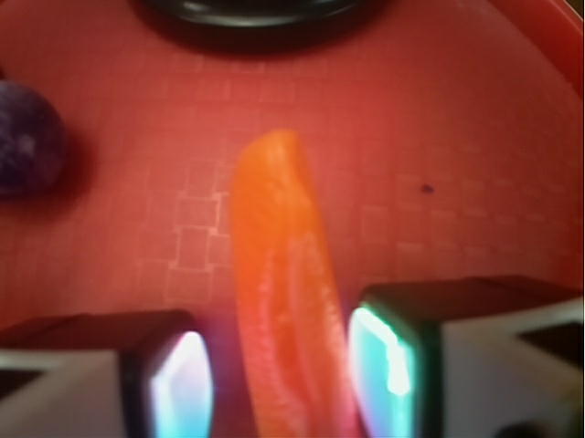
Q1. What is the depth value of the purple ball near (27, 150) (centimetres)? Just the number.
A1. 5.5

Q2. Can you tell how far the surface at (289, 52) is from the camera (centimetres)? Just the number.
A2. 8.0

Q3. How far back from the lens is the surface at (241, 109) (centimetres)? Just the number.
A3. 7.7

Q4. Is the separation between the surface at (418, 26) and the camera under 20 centimetres?
A4. Yes.

